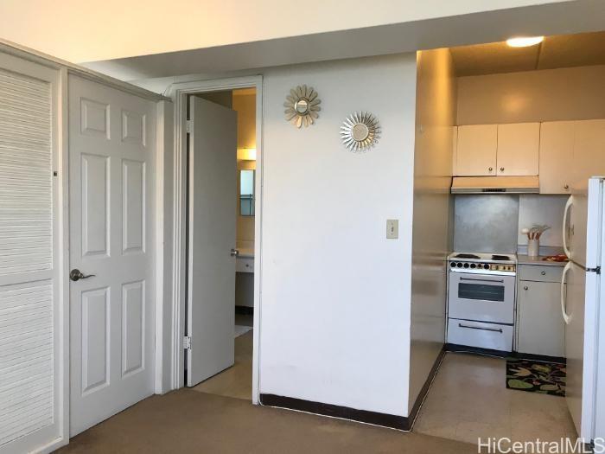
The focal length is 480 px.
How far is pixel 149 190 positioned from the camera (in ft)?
10.4

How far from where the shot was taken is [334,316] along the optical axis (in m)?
2.96

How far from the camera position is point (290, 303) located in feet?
10.1

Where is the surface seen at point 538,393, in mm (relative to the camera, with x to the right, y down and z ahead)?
(1700, 1198, 3457)

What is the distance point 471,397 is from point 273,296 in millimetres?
1584

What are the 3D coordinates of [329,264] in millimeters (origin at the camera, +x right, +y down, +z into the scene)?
(168, 230, 2963)

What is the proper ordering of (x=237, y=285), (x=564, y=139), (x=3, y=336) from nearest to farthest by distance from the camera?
(x=3, y=336)
(x=564, y=139)
(x=237, y=285)

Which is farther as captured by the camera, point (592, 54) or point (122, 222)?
point (592, 54)

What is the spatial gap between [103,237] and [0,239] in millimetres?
625

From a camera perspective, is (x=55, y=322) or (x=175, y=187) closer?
(x=55, y=322)

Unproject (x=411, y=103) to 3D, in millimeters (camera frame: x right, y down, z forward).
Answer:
(625, -707, 2738)

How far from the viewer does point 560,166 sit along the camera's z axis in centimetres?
432

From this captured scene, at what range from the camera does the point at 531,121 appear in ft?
15.2

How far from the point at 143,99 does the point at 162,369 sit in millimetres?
1805

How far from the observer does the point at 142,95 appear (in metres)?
3.06

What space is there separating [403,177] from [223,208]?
5.17 feet

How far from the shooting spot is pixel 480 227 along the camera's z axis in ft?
16.1

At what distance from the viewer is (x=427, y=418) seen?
3.00 m

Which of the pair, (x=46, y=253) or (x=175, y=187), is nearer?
(x=46, y=253)

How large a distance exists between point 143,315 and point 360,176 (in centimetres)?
168

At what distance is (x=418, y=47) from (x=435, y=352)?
8.02ft

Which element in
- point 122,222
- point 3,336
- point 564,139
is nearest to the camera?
point 3,336

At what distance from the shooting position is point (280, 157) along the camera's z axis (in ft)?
10.1
